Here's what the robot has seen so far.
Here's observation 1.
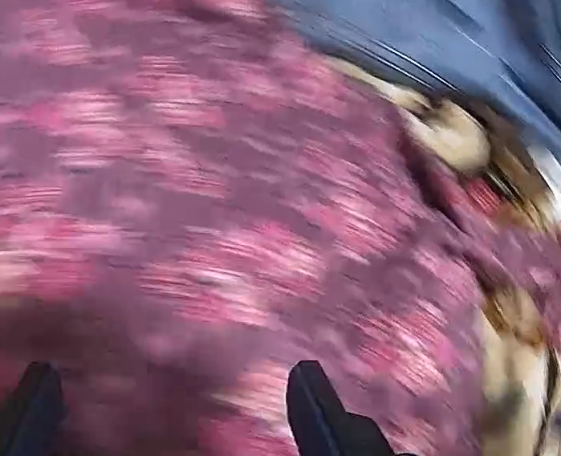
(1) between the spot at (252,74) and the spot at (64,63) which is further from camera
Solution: The spot at (252,74) lies farther out.
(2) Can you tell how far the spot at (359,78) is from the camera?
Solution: 51 centimetres.
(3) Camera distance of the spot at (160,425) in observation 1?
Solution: Close to 19 centimetres.
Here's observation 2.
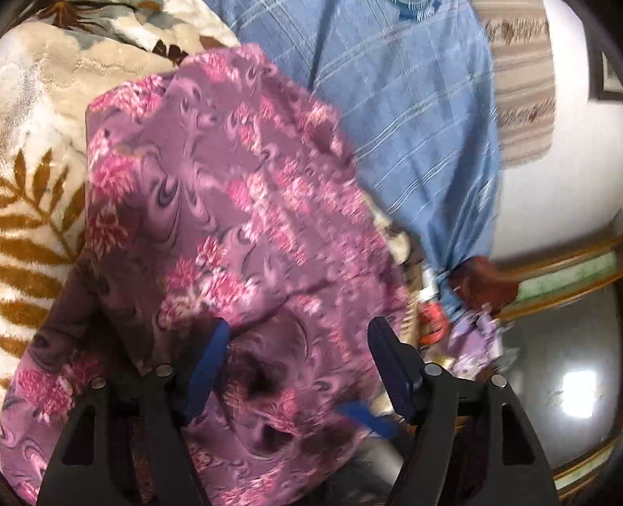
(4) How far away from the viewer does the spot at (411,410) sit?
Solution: Estimated at 6 centimetres.
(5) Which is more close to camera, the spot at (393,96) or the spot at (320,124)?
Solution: The spot at (320,124) is nearer the lens.
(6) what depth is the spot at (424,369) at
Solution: The camera is 7 centimetres from the spot at (424,369).
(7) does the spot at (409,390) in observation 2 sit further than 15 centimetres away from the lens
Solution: No.
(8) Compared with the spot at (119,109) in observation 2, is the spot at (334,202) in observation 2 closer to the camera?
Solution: No.
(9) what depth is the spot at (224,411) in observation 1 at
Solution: 21 centimetres, roughly.
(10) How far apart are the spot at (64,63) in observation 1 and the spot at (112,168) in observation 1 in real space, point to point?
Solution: Roughly 8 centimetres.
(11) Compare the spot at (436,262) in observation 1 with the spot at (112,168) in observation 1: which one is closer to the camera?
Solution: Going with the spot at (112,168) in observation 1.
